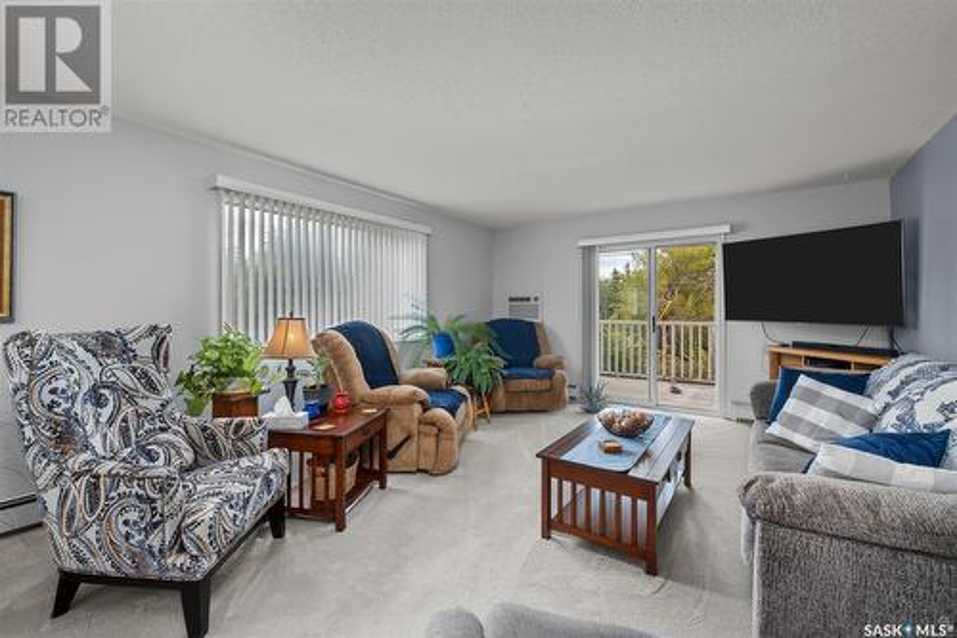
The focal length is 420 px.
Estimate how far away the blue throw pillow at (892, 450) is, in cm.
140.0
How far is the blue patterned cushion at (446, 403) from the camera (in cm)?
331.2
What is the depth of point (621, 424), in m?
2.430
